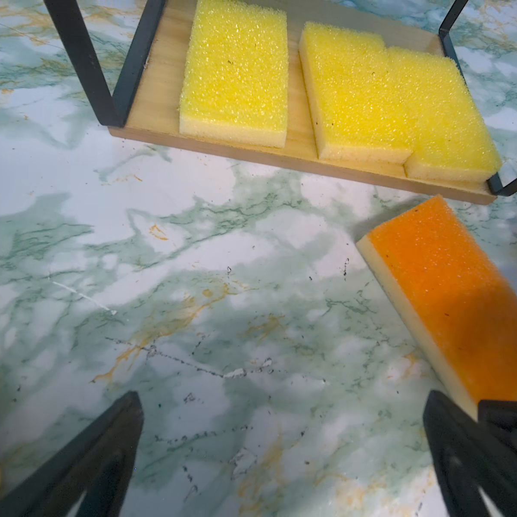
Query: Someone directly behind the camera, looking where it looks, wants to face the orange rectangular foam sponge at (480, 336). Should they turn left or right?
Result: right
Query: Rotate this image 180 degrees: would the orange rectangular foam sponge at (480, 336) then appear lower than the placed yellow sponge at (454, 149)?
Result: no
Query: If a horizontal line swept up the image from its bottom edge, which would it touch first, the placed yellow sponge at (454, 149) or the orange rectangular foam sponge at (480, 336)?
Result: the orange rectangular foam sponge
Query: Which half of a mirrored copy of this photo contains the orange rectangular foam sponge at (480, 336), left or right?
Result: left
